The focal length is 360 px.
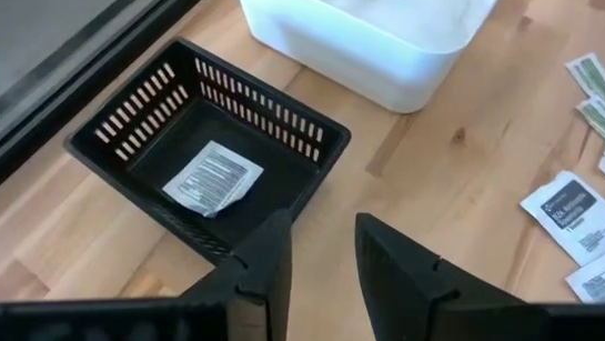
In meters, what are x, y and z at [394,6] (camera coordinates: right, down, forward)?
(0.087, -0.155, 0.336)

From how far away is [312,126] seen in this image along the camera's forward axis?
0.238 meters

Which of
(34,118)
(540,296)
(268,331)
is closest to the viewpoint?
(268,331)

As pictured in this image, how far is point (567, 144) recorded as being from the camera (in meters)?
0.281

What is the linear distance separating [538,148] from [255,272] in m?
0.288

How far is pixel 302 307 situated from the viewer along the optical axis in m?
0.236

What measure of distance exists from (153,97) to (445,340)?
26.2 cm

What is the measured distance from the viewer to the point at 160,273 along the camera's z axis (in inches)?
9.65

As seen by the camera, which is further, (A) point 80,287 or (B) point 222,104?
(B) point 222,104

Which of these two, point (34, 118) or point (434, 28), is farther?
point (434, 28)

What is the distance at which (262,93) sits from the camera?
0.245 metres

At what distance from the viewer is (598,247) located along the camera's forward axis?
0.809 ft

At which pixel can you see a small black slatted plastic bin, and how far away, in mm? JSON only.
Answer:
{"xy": [268, 128], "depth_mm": 273}

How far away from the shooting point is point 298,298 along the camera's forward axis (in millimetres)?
238

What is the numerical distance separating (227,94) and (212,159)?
5.0cm

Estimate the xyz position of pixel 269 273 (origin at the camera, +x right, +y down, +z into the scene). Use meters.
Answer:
(-0.006, 0.019, 0.068)

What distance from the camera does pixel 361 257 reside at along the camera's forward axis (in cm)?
9.7

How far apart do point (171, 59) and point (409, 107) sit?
0.185m
